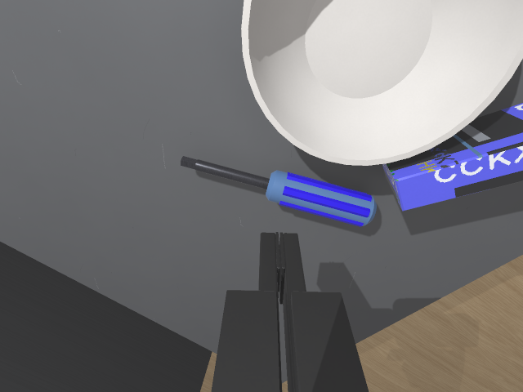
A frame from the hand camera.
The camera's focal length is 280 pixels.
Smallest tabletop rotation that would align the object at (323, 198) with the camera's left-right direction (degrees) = 13
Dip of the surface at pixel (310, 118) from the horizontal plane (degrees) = 51
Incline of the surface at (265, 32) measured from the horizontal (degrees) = 59
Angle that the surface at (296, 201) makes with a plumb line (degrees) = 82
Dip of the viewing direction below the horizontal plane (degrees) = 57
